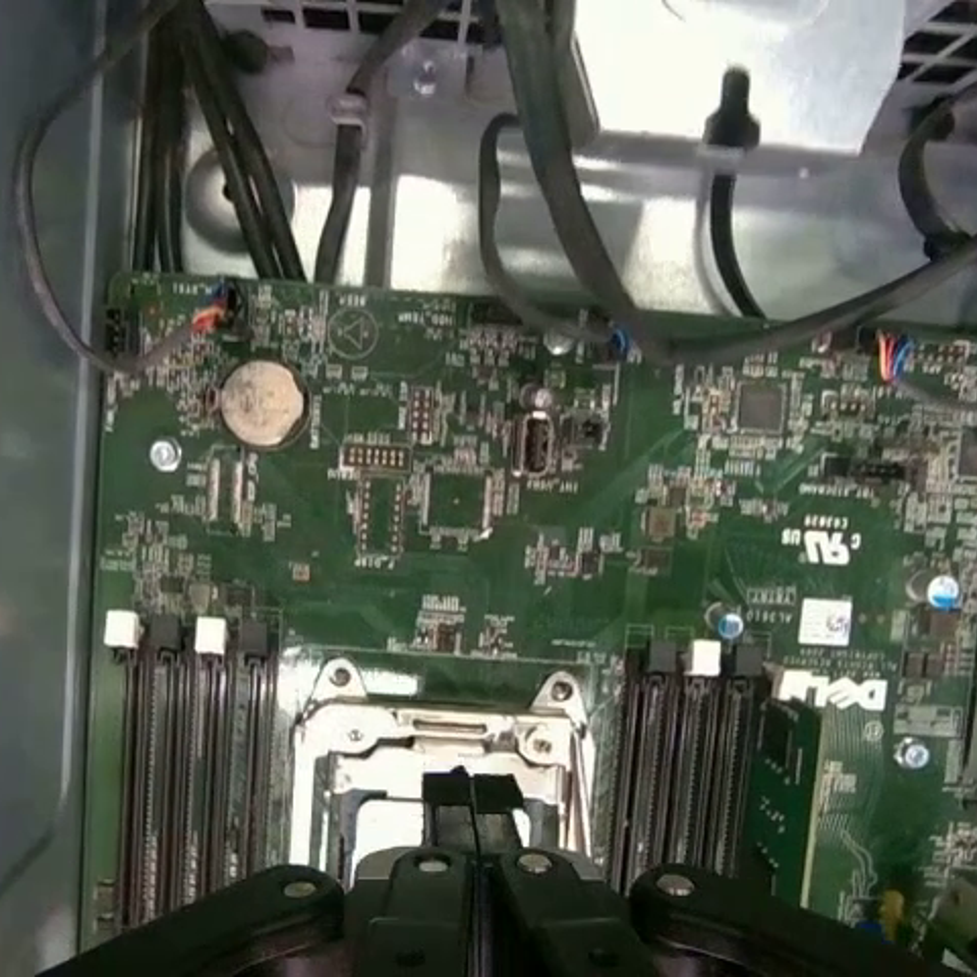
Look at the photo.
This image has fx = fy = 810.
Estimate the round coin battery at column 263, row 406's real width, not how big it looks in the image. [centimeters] Just about 2.1 cm.
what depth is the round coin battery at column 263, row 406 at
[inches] Roughly 7.6 in from the viewpoint.
